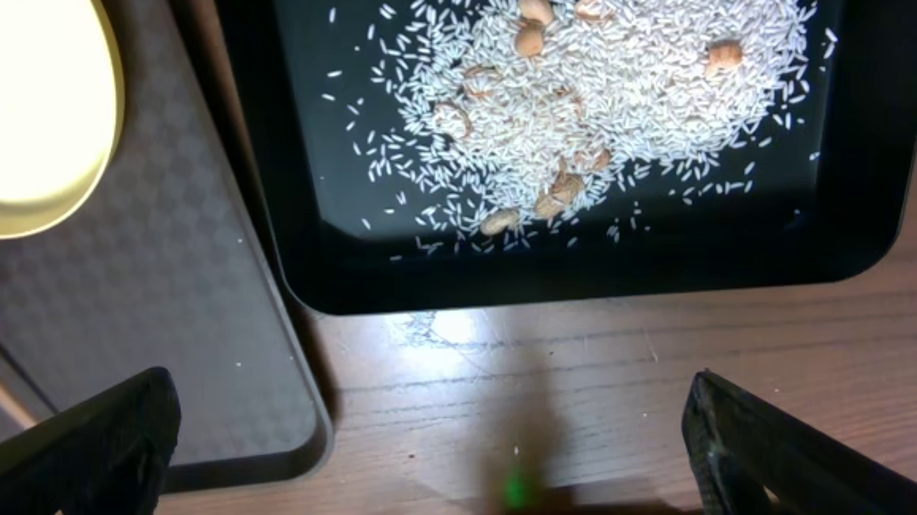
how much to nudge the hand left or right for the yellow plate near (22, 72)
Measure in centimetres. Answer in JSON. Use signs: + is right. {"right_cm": -21.0}
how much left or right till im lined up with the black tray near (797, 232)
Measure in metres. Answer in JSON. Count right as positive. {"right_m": 0.184}
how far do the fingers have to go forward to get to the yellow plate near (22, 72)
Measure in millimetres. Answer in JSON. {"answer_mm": 201}
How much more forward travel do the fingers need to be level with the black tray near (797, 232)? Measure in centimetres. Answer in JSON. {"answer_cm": 15.9}
